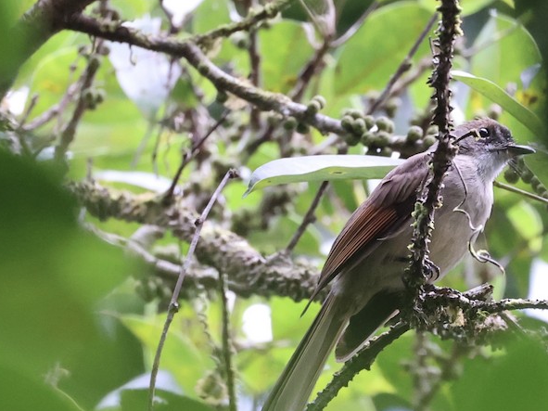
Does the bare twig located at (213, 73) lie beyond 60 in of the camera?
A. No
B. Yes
A.

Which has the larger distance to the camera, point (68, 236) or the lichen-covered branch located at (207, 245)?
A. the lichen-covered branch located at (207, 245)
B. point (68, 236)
A.

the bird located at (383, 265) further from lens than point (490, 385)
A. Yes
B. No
A.

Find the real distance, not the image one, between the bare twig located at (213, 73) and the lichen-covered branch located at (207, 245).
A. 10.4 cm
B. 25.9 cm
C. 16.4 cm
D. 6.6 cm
A.

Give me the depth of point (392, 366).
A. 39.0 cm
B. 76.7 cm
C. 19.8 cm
B.

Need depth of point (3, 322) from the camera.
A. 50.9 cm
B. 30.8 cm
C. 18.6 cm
B.

